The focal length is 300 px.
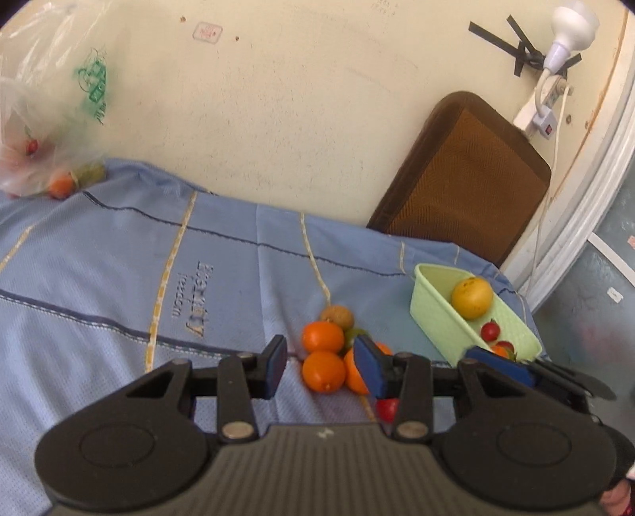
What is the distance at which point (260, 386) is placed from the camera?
94 millimetres

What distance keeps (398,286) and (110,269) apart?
330 millimetres

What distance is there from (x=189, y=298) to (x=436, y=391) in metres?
0.19

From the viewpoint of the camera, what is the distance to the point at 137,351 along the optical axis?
0.15 metres

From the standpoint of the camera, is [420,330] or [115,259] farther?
[420,330]

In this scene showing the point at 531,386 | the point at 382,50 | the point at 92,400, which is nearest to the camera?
the point at 92,400

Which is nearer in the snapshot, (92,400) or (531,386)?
(92,400)

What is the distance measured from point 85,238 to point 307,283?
0.23m

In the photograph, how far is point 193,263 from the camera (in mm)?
252

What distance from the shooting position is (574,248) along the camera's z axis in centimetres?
47.9

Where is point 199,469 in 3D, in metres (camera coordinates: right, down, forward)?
(-0.025, 0.039, 0.045)

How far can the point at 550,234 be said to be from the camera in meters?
0.54

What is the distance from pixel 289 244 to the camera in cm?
36.0

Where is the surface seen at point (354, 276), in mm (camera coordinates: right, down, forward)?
(35, 3, 358)

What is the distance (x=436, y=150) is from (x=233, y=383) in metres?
0.42

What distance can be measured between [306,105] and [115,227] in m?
0.27

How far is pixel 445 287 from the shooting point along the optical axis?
0.39 meters

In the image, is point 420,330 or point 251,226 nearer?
point 420,330

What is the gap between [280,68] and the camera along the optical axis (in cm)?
29.6

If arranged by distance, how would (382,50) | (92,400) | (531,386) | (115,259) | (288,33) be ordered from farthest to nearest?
(382,50), (288,33), (115,259), (531,386), (92,400)

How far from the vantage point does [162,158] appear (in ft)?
1.08

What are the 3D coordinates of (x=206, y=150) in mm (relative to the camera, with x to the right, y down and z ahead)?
(-155, -161, 342)

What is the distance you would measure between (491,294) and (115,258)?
43.9 cm
